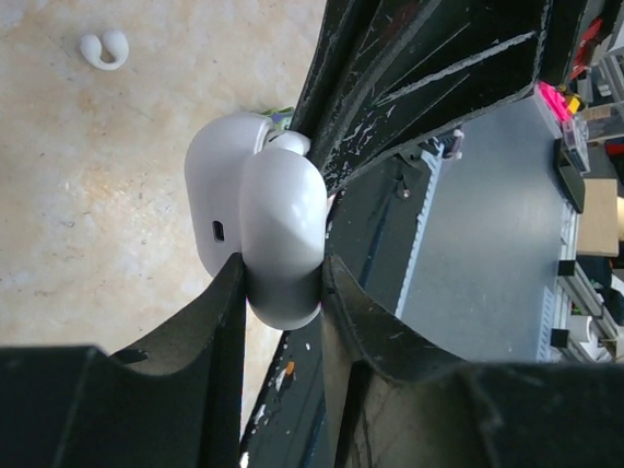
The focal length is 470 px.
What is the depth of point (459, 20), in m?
0.131
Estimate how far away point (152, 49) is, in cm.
31.1
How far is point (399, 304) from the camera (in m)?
0.465
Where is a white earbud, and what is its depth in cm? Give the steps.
Location: (113, 38)
Opposite edges: (83, 55), (128, 46)
Apparent span = sqrt((128 - 83)^2 + (55 - 46)^2) = 46 px
Actual span: about 2.6 cm
Depth = focal length * actual span / apparent span = 470 * 2.6 / 46 = 26.6 cm
